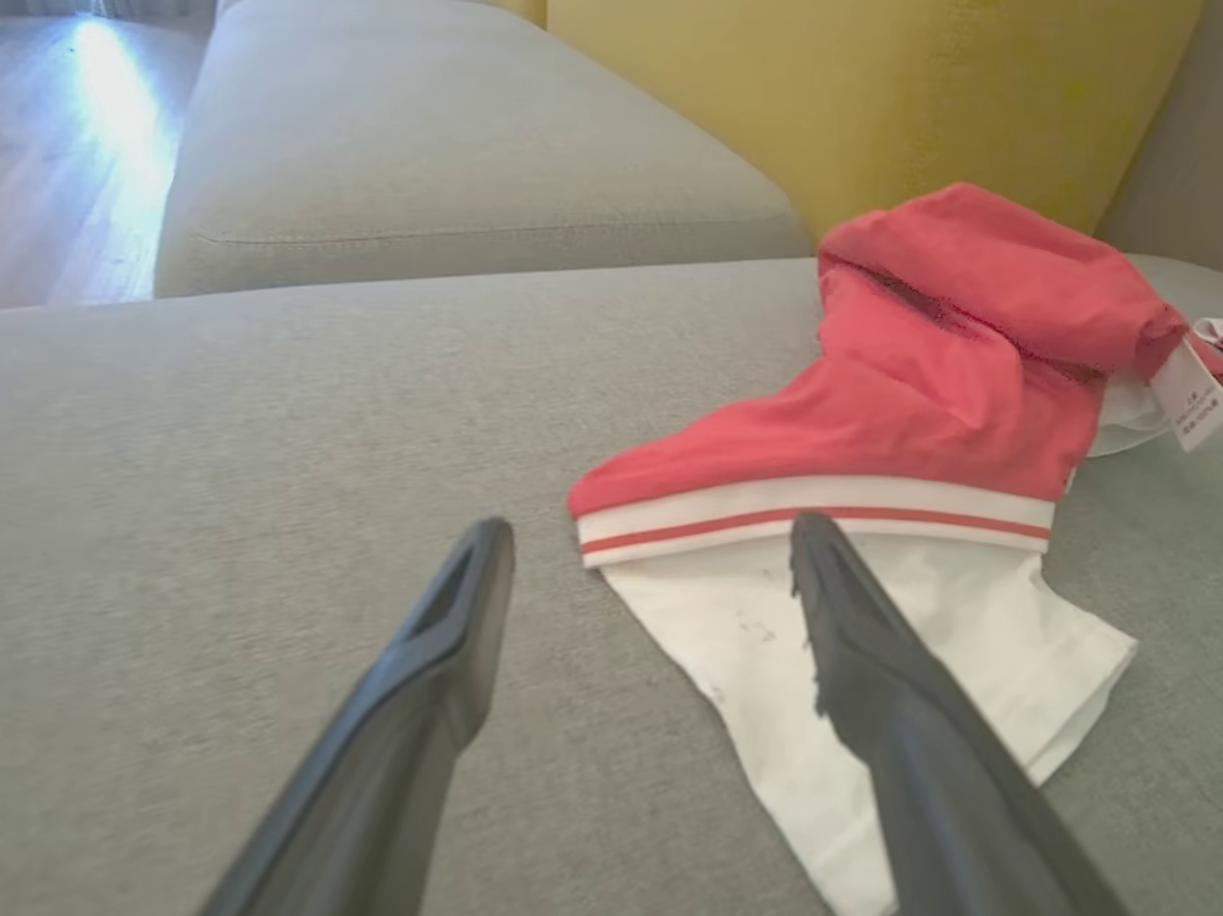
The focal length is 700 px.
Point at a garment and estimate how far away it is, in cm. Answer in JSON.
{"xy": [925, 435], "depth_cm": 21.7}
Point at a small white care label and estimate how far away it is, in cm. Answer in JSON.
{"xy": [1194, 399], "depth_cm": 23.8}
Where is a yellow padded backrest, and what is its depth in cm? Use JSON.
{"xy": [906, 58], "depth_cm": 59.9}
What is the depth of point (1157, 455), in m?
0.310
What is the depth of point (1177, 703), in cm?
21.4
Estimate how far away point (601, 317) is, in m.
0.359
